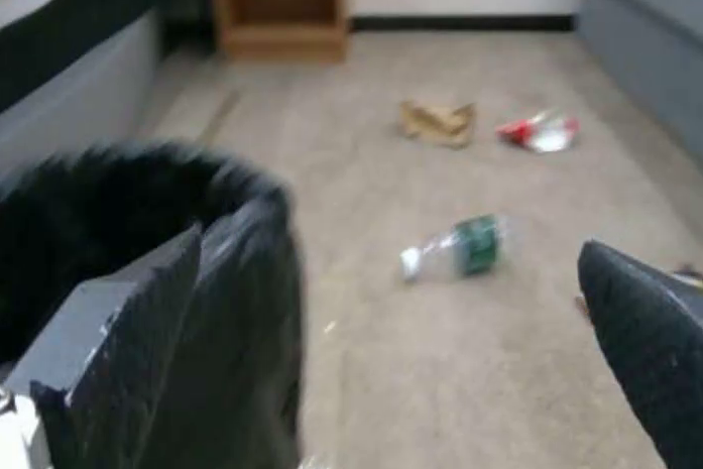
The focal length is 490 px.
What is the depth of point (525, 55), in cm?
161.8
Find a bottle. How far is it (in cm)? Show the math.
Position in the image: (470, 247)
Opposite edges: (402, 264), (507, 238)
Size in the image = √((507 - 402)² + (264 - 238)²) = 108 px
True size ≈ 17.0 cm
Distance = focal length · true size / size in the image = 490 · 17.0 / 108 = 77.1 cm
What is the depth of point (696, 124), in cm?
102.2
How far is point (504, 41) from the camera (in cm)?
174.0
